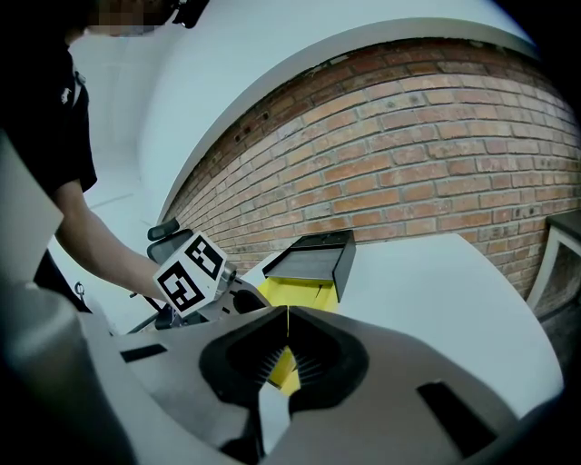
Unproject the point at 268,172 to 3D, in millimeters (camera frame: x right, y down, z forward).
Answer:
(-101, -290, 570)

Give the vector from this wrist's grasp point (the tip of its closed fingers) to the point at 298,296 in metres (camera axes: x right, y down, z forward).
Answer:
(0.025, 0.092, 0.214)

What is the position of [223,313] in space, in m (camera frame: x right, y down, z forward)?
(-0.088, 0.100, 0.155)

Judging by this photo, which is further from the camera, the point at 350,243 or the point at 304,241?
the point at 304,241

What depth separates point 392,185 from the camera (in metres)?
0.366

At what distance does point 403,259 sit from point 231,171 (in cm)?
84.7

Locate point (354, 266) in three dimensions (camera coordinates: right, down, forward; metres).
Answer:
(0.191, 0.088, 0.385)

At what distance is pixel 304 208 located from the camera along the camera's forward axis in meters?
0.553

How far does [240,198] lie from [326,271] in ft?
2.045

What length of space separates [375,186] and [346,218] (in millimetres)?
150

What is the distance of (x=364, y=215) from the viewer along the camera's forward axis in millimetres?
446

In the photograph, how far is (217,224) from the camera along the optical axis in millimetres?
919

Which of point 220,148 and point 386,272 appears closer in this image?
point 386,272

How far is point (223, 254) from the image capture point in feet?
0.648

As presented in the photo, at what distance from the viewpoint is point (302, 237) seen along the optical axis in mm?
529

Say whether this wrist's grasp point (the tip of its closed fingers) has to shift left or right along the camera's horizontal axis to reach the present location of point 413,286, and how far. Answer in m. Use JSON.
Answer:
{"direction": "right", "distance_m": 0.261}

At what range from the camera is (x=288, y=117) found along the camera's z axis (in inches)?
17.14

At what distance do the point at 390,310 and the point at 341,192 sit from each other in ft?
1.283

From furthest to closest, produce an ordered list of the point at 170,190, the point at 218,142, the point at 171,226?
the point at 171,226
the point at 170,190
the point at 218,142

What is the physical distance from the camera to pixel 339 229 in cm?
50.8

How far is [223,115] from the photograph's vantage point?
0.427 m

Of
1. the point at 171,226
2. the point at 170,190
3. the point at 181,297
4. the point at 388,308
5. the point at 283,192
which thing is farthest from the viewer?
the point at 171,226

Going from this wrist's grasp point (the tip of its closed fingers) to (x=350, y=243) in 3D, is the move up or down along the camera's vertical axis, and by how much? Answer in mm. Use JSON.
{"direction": "up", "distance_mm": 34}

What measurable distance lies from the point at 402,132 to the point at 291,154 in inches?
15.56

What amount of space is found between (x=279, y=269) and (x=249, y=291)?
0.156 metres

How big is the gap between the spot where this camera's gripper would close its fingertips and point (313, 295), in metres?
0.223

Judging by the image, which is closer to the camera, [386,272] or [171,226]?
[386,272]
